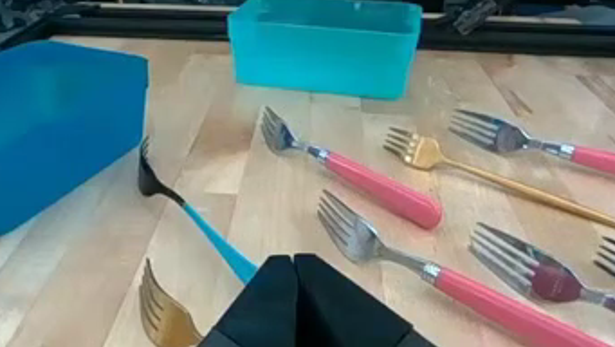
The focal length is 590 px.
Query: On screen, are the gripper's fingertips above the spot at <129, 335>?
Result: yes
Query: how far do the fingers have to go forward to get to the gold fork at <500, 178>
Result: 305 mm
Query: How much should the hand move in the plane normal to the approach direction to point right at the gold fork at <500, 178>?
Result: 184 mm to the right, then 92 mm down
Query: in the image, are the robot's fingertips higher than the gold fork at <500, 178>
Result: no
